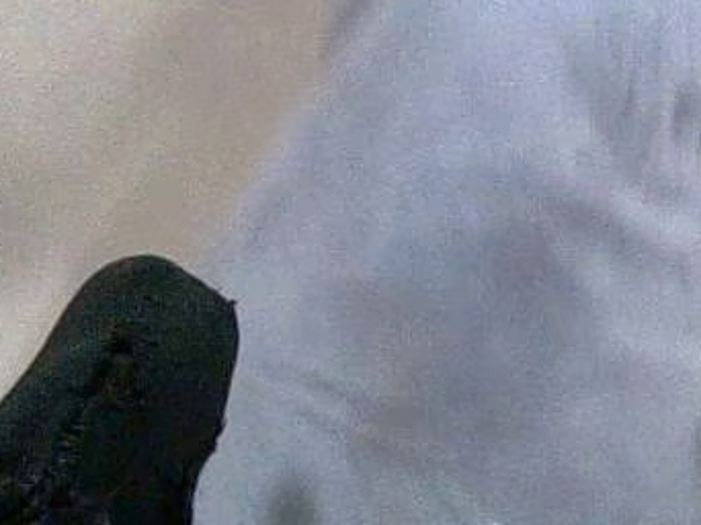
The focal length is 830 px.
Input: Which is at less depth: the spot at <97, 409> or the spot at <490, 187>?
Output: The spot at <97, 409>
Input: Which is at less depth: the spot at <585, 364> or the spot at <382, 126>?
Output: The spot at <585, 364>
Input: Which is at less depth: the lettered pillow at <507, 329> or the spot at <185, 521>?
Output: The spot at <185, 521>
Input: Give me the range from the camera to the spot at <478, 191>.
Output: 6.0 in
Input: Distance between the spot at <97, 409> and the spot at <490, 187> please
Output: 3.7 in
Input: So how far away from us is the spot at <521, 480> in this picture?
Output: 5.5 in
Input: Could you work out the distance between the spot at <478, 191> and the lettered pillow at <507, 329>?
Output: 1.1 in
